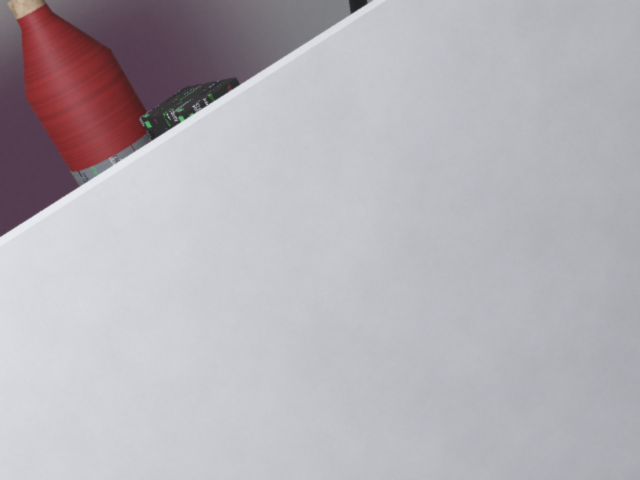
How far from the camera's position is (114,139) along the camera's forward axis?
3.619 ft

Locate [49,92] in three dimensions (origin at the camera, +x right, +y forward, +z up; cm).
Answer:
(-23.6, 108.5, 12.8)

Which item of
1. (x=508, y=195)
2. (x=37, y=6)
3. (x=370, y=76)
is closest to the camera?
(x=370, y=76)

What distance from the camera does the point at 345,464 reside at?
2.516 ft

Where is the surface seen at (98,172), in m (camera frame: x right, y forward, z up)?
(-0.198, 1.112, 0.060)

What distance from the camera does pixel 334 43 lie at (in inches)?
28.82

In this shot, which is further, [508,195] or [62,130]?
[62,130]

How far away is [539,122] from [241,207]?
211 mm

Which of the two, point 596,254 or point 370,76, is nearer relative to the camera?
point 370,76

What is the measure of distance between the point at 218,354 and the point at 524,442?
229 mm

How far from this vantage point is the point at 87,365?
689 millimetres

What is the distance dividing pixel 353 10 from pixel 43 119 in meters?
0.483

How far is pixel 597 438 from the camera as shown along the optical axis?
2.787 ft

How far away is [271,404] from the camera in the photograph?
29.15 inches

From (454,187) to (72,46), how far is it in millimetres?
454

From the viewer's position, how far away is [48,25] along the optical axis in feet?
3.579

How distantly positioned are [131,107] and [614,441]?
1.706ft

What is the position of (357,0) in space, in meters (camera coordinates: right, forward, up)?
(0.045, 1.480, 0.284)

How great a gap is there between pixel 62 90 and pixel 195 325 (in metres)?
0.438

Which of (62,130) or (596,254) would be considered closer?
(596,254)

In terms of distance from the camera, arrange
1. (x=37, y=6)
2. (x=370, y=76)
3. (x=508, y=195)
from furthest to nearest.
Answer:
1. (x=37, y=6)
2. (x=508, y=195)
3. (x=370, y=76)

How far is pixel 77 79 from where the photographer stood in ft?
3.553

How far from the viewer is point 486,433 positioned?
2.656 feet
